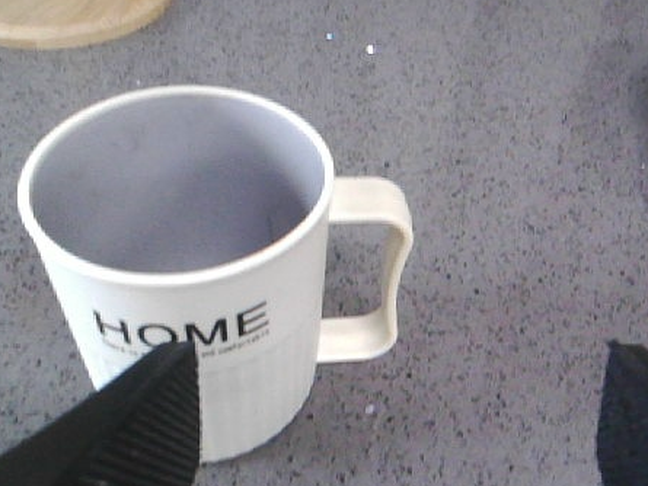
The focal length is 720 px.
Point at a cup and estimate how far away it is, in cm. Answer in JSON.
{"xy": [179, 205], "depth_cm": 25.5}
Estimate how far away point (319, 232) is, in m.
0.200
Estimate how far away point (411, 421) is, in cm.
26.0
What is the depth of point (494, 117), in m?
0.397
